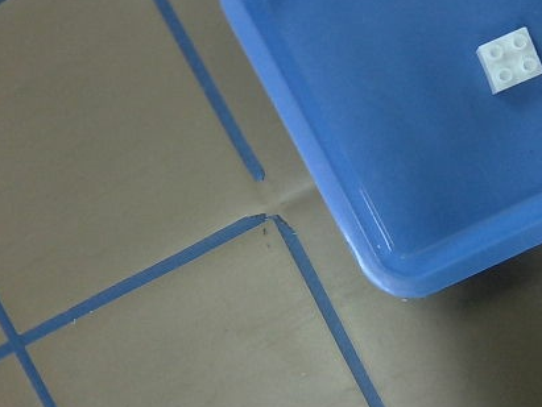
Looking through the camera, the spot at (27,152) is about 494 mm away.
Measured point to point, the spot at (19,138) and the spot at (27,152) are 12 mm apart.
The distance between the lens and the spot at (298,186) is 445 mm.
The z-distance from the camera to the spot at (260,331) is 463 mm.
